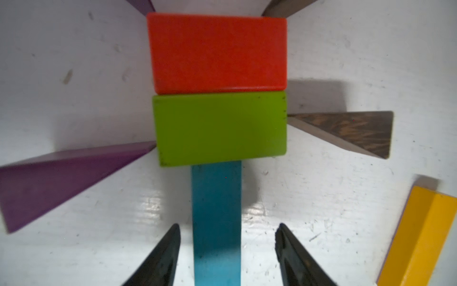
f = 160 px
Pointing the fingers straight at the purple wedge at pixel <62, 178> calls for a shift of 6.7cm to the left and 4.6cm up.
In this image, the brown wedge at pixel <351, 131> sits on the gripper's right.
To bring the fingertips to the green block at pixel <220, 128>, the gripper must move 0.3cm to the left, 5.9cm up and 0.5cm forward.
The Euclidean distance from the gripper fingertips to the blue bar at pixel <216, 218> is 1.0cm.
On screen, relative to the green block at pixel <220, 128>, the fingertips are lower.
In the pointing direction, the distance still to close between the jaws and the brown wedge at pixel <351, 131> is 1.5cm.
